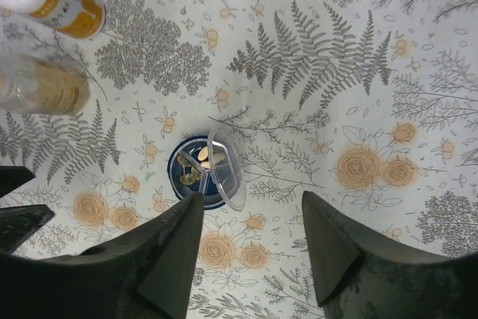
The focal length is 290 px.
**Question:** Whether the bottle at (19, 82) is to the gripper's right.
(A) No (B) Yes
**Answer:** A

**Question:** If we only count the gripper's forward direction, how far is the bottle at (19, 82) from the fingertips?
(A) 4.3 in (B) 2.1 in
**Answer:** A

